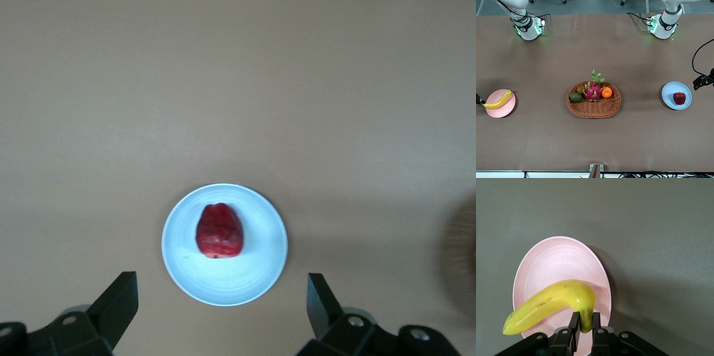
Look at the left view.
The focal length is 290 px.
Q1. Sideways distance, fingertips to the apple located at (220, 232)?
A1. 1.8 centimetres to the left.

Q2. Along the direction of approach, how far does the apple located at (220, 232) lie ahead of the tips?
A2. ~24.5 centimetres.

